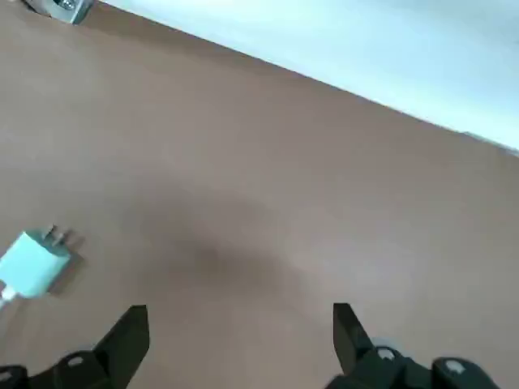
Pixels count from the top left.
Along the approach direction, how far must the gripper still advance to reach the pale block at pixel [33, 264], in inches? 4.6
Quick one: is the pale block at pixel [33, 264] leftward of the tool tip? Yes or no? Yes.
